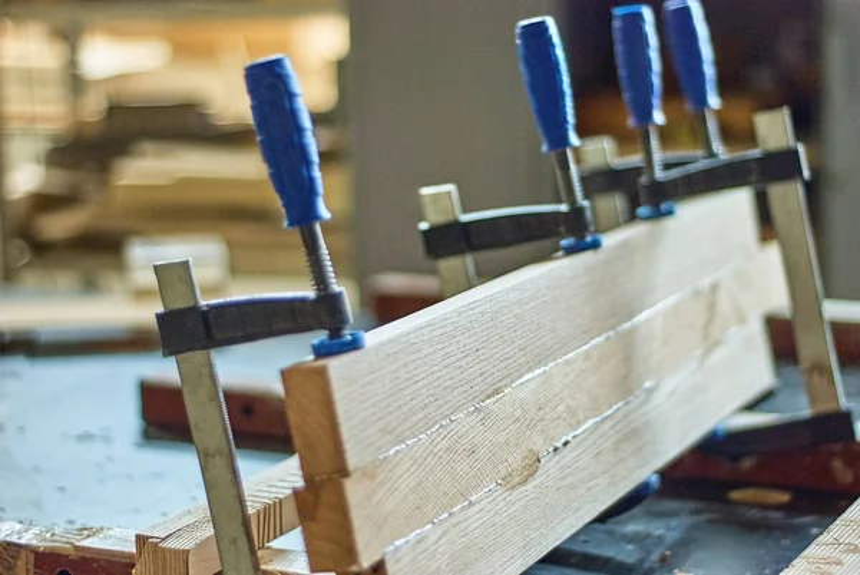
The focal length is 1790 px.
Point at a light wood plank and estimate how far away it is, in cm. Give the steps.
Position in the image: (525, 420)
Edge pixels: (310, 545), (779, 270)
Size in pixels = sqrt((779 - 310)^2 + (545 - 270)^2) = 544 px
Actual size ≈ 40.0 cm
Distance = focal length * actual size / size in pixels = 1790 * 40.0 / 544 = 131.6 cm
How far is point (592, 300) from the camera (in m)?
1.43
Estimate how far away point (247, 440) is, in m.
1.85
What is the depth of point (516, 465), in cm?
131.6
